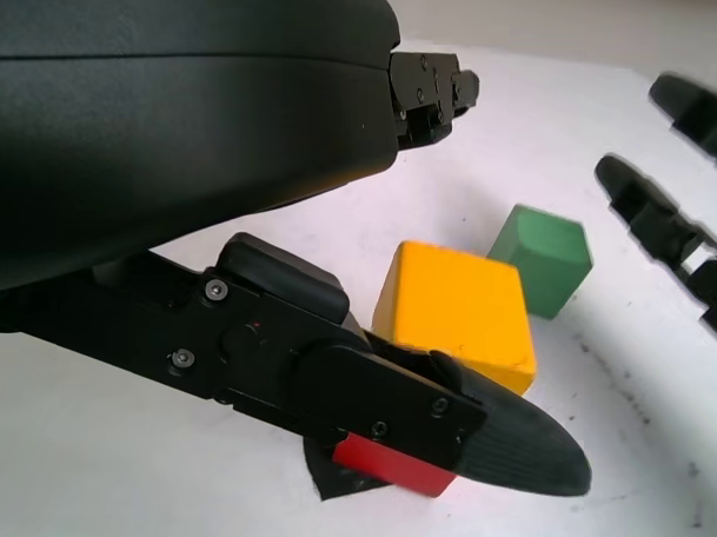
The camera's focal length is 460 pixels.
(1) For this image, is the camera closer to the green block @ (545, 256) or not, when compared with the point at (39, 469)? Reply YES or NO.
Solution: NO
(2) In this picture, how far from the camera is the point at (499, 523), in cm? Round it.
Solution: ~20 cm
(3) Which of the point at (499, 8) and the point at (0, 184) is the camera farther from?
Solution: The point at (499, 8)
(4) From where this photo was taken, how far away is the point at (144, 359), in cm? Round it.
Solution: ~8 cm
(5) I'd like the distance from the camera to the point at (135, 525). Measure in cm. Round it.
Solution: ~17 cm
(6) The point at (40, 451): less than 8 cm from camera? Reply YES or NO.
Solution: NO
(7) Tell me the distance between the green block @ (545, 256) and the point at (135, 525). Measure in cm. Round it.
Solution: ~24 cm
